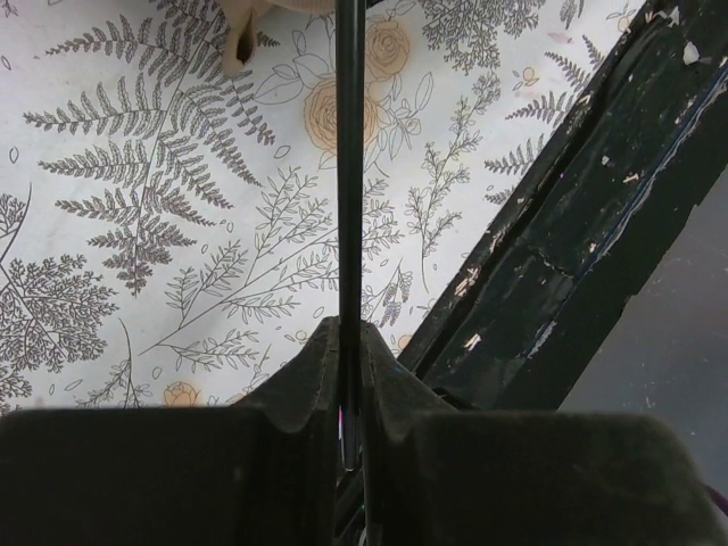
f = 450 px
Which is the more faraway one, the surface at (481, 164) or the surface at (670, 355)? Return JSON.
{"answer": "surface at (670, 355)"}
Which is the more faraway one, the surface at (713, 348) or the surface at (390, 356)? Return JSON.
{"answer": "surface at (713, 348)"}
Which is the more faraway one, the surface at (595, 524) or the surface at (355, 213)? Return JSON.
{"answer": "surface at (355, 213)"}
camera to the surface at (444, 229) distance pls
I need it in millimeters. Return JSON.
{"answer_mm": 266}
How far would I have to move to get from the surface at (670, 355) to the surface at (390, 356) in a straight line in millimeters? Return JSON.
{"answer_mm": 364}
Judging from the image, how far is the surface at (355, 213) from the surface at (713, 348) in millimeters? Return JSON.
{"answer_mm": 419}
